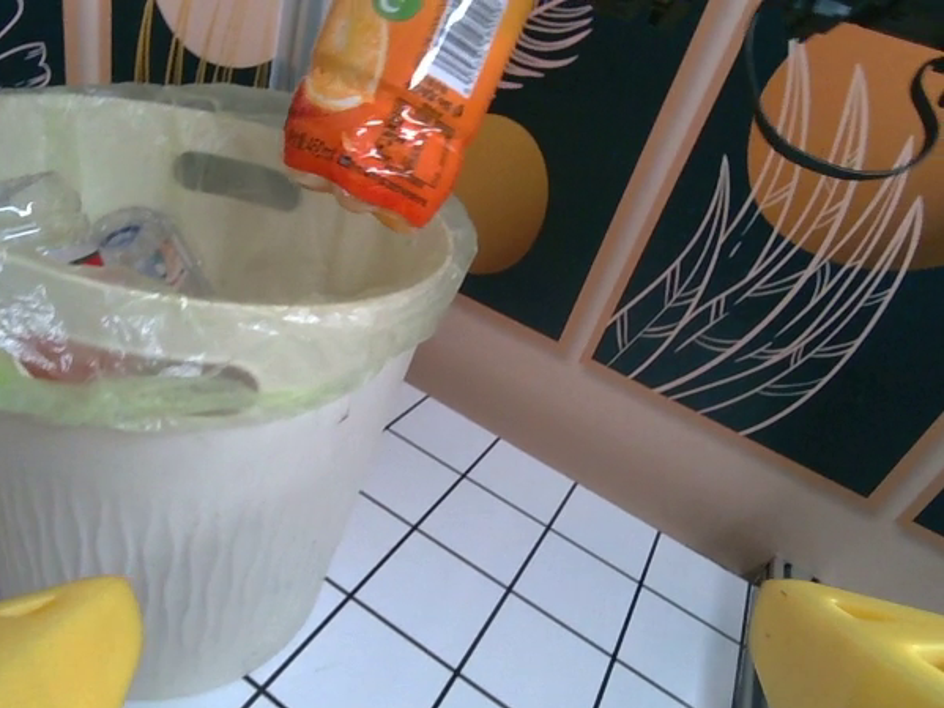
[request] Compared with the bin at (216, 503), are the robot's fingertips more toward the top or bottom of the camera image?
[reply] Bottom.
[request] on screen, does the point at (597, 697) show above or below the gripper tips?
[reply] Below.
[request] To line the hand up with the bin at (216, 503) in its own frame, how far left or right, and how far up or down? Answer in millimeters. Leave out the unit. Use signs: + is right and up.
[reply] -103, -103
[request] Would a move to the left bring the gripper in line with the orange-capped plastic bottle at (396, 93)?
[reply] Yes.
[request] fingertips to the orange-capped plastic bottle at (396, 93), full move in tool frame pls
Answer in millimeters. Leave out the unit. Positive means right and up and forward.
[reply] -15, 66, 153
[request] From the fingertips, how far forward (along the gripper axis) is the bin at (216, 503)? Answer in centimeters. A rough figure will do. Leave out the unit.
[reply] 16
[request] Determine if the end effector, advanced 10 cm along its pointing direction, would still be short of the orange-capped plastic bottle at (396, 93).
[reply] Yes.
